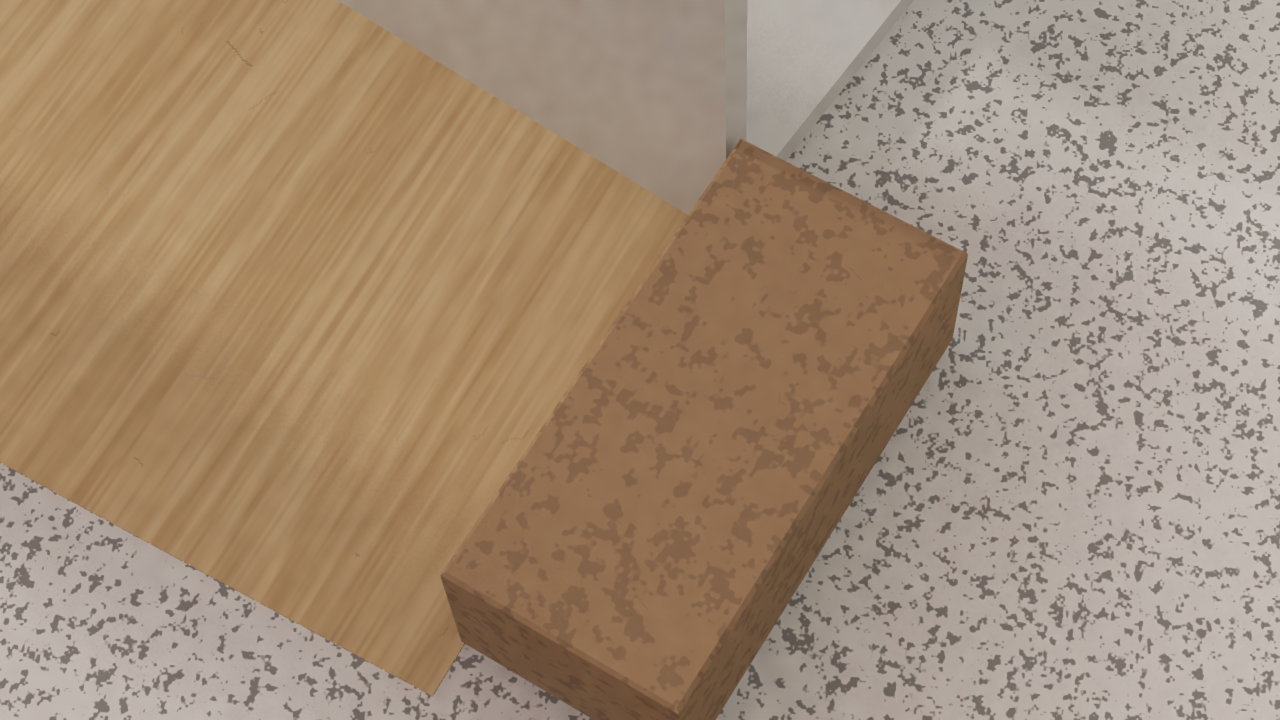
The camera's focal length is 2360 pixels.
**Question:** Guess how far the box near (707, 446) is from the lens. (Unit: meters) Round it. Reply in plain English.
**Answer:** The box near (707, 446) has a depth from the camera of 0.41 metres.

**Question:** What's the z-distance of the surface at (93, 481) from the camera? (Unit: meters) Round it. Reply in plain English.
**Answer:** The camera sees the surface at (93, 481) at a depth of 0.45 metres.

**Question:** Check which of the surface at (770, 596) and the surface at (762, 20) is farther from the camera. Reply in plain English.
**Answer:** Of the surface at (770, 596) and the surface at (762, 20), the one sitting further away is the surface at (762, 20).

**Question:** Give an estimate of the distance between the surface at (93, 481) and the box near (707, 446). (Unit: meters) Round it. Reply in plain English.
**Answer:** Going straight from the surface at (93, 481) to the box near (707, 446) covers 0.12 metres.

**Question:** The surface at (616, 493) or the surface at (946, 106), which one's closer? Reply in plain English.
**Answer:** Measured from the camera, the closer of the surface at (946, 106) and the surface at (616, 493) is the surface at (616, 493).

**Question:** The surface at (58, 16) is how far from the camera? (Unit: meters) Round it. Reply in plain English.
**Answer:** Judging by eye, the surface at (58, 16) is 0.50 metres from the camera.

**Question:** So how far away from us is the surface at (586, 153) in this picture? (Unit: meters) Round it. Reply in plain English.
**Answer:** The surface at (586, 153) lies at roughly 0.48 metres from the camera.

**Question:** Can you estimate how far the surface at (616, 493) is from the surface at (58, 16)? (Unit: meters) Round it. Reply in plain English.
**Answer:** The direct distance between the surface at (58, 16) and the surface at (616, 493) works out to 0.18 metres.

